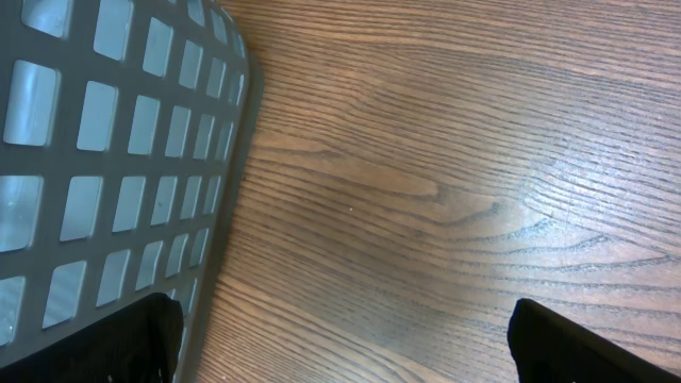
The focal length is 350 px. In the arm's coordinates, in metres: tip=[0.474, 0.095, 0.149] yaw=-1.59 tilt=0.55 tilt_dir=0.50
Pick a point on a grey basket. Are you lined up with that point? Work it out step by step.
Grey basket: at (131, 73)
Going straight down, the gripper lands at: (403, 245)
Error right in the picture ≈ -0.094 m
Error up in the picture ≈ 0.082 m
Picture right, in the arm's axes = (cos(yaw), sin(yaw)) = (cos(-1.59), sin(-1.59)) = (-0.019, -1.000)
Picture up, in the arm's axes = (-sin(yaw), cos(yaw)) = (1.000, -0.019)
Move = error right × picture right + error up × picture up = -0.094 × (-0.019, -1.000) + 0.082 × (1.000, -0.019) = (0.084, 0.092) m
Target = tip + move = (0.474, 0.095) + (0.084, 0.092) = (0.558, 0.187) m
Length of the move = √(0.084² + 0.092²) = 0.125 m
Lined up (within 0.02 m)? 0.125 ≥ 0.02, so no
